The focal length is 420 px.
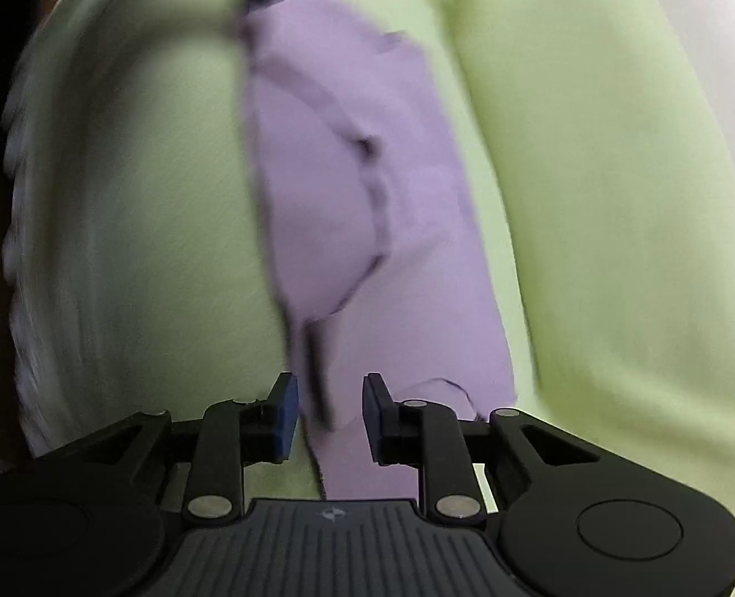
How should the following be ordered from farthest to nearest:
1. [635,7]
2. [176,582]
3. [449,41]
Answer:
[449,41], [635,7], [176,582]

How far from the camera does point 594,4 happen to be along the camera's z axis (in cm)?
39.6

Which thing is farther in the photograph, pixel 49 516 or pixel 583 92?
pixel 583 92

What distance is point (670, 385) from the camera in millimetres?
437

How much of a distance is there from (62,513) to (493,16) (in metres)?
0.64

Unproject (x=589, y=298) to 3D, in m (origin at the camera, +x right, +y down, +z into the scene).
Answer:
(0.291, 0.001, 0.490)

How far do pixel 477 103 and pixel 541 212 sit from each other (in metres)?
0.17

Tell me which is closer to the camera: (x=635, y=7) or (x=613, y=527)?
(x=613, y=527)

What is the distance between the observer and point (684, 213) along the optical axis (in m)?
0.41

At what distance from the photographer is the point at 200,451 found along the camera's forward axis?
0.236 feet

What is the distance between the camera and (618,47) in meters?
0.40

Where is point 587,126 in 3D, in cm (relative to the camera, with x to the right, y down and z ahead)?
(28.2, -21.5, 44.2)

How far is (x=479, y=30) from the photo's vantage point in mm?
487

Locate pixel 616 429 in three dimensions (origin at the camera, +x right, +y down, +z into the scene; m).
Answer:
(0.344, 0.180, 0.478)

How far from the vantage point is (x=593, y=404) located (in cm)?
49.4

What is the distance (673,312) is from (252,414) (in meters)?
0.54

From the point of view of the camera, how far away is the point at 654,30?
36.9 centimetres

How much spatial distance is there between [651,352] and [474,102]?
1.357ft

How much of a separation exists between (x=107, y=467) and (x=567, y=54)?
59.1cm

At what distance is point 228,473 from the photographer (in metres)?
0.07

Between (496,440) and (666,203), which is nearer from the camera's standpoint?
(496,440)

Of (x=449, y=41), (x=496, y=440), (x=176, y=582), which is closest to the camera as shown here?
(x=176, y=582)

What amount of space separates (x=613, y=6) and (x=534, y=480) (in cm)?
61.5
